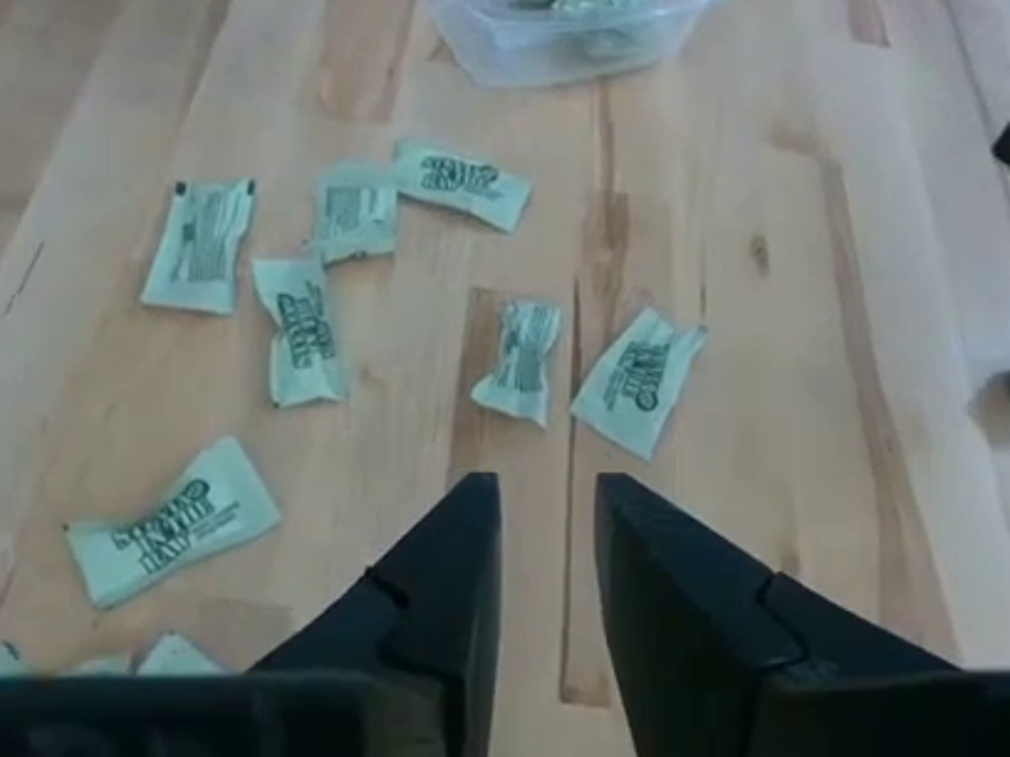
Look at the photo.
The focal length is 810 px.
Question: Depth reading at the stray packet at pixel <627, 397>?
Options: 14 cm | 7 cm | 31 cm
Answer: 31 cm

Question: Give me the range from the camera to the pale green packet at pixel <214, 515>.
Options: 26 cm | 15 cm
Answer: 26 cm

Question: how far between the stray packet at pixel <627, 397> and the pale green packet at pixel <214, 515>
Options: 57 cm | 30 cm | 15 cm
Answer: 15 cm

